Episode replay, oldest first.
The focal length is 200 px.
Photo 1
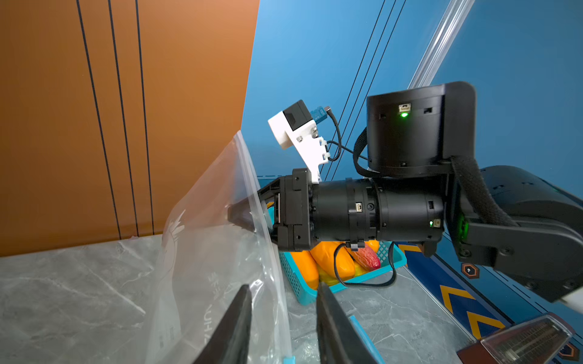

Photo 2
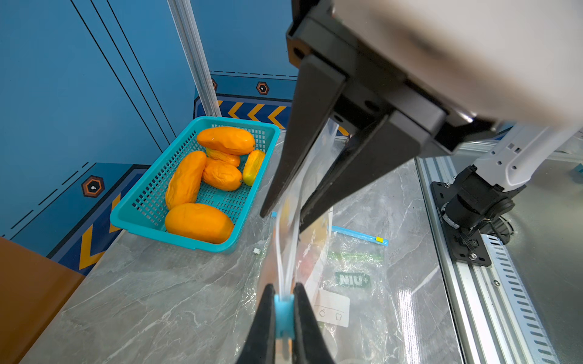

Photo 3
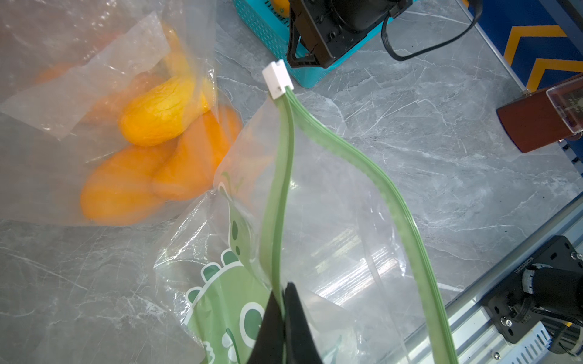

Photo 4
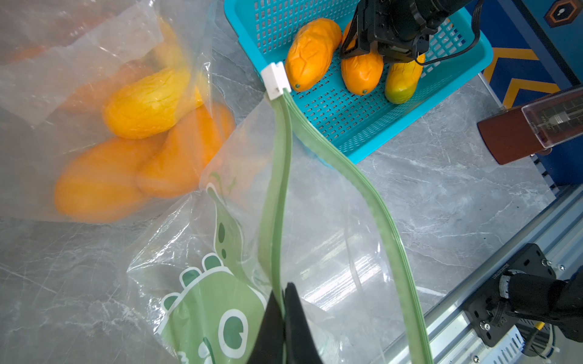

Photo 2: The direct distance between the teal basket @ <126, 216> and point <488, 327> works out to 69.3 centimeters.
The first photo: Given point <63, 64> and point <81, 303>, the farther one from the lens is point <81, 303>.
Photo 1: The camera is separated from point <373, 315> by 52.3 centimeters.
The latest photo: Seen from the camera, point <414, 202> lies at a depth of 36.7 centimeters.
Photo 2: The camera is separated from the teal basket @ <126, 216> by 41.0 centimeters.
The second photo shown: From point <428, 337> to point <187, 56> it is 88.6 centimeters.
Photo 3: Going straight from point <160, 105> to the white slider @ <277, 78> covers 18.1 centimeters.
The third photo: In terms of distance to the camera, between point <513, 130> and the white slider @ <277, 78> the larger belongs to point <513, 130>.
